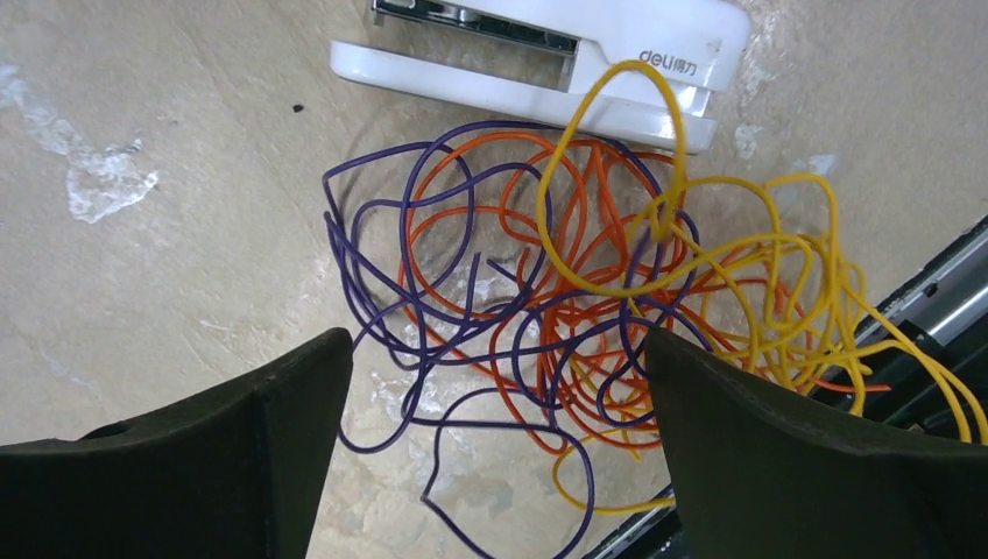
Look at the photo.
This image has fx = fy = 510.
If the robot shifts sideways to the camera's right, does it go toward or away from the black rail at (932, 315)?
Toward

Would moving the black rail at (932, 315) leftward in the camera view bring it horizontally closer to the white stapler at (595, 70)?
Yes

